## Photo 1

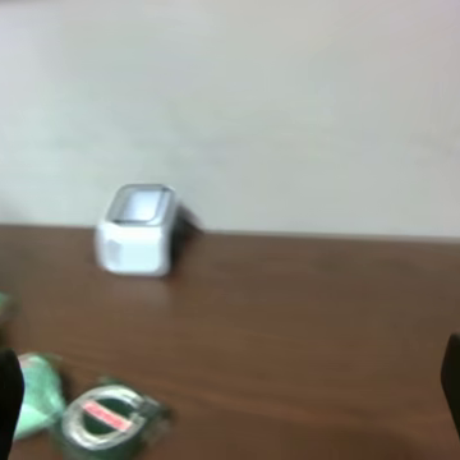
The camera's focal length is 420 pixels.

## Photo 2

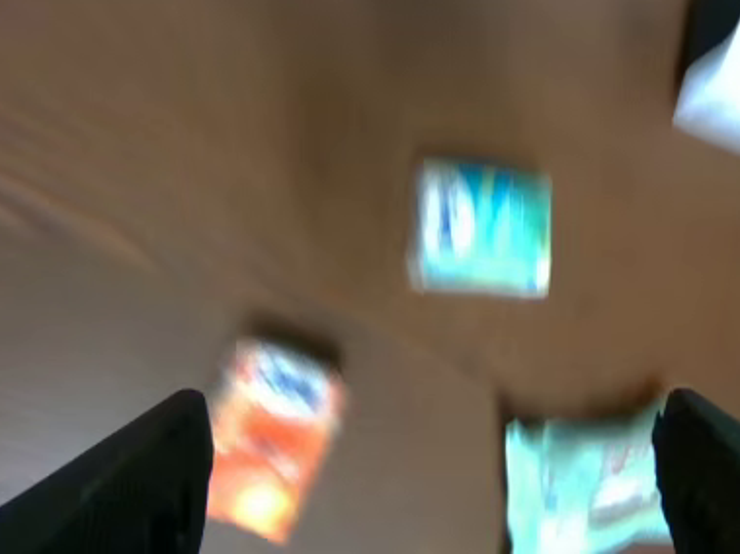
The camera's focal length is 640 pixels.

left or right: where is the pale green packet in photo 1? left
